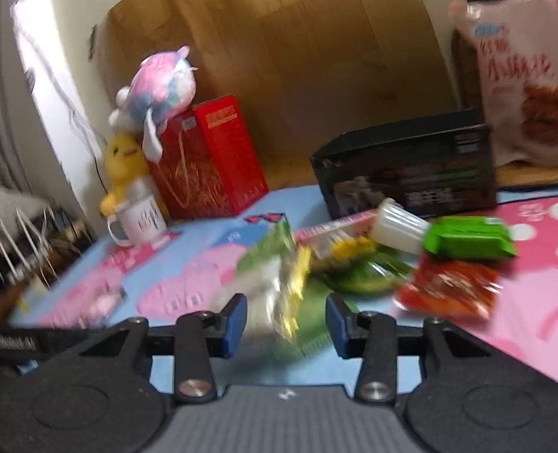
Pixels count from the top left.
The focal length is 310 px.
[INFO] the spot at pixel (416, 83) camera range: 40.1 centimetres.
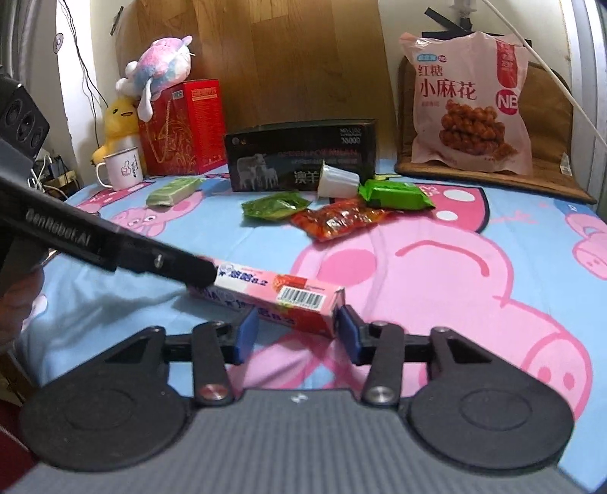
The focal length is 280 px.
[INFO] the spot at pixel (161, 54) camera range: 45.7 centimetres.
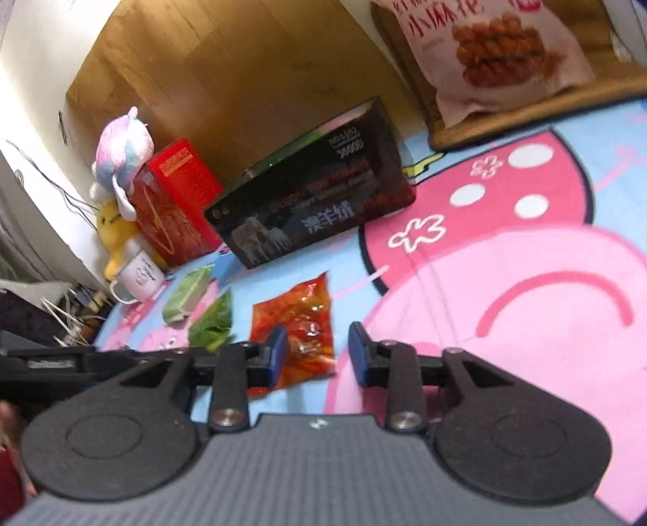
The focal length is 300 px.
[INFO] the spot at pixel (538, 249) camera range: 12.8 centimetres.
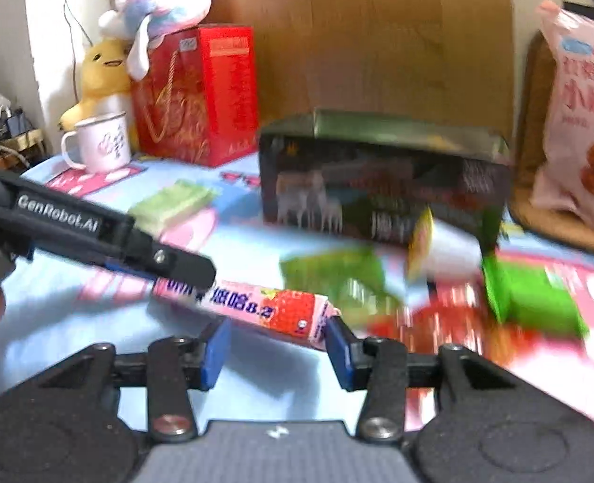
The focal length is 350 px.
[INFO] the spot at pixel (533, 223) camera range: 28.8 centimetres.
